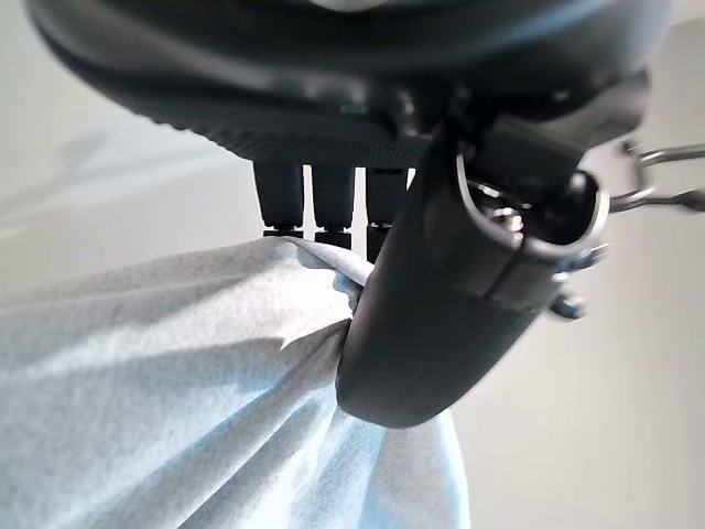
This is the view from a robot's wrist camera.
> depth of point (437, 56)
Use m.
0.045
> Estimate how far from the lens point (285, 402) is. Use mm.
106
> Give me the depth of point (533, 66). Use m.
0.045
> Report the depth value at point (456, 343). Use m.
0.071
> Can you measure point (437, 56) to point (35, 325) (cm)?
13.5
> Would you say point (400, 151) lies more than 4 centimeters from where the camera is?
Yes.
